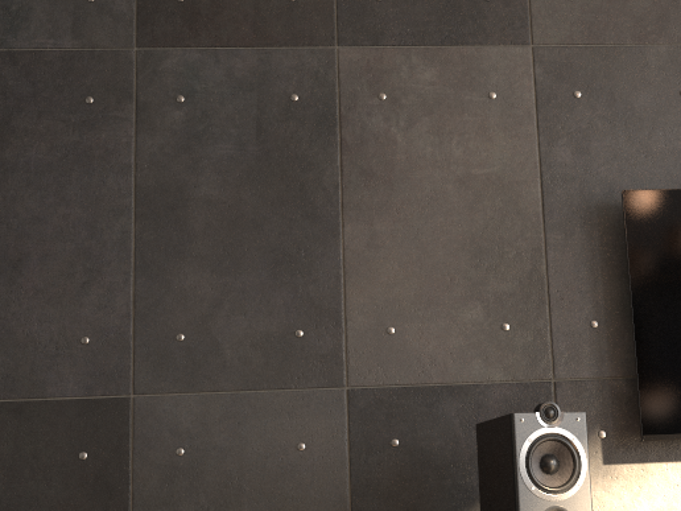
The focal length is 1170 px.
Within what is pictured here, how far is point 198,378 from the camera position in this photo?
3271 millimetres

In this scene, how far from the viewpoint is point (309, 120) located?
3.45m

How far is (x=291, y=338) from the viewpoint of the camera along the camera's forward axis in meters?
3.29

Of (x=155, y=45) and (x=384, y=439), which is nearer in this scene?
(x=384, y=439)

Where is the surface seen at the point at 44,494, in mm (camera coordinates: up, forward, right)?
(-641, 3200, -787)

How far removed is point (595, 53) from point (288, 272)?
114 centimetres

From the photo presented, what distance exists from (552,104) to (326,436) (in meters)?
1.18

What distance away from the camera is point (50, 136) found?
3.45 m

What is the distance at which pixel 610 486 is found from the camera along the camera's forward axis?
10.4 ft

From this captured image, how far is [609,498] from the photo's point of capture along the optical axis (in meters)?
3.17

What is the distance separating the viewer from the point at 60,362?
3.29 meters

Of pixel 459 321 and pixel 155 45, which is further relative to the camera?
pixel 155 45

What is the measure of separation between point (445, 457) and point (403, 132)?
0.95 m

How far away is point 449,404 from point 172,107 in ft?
3.85

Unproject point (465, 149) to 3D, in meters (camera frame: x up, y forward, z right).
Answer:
(0.31, 3.42, 0.37)

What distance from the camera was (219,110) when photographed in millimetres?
3460

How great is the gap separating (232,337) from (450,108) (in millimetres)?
924

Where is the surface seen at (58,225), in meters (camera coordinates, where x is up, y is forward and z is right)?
(0.08, 3.38, -0.78)

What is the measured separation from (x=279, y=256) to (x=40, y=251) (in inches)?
26.0

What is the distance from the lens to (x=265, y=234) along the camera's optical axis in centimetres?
337
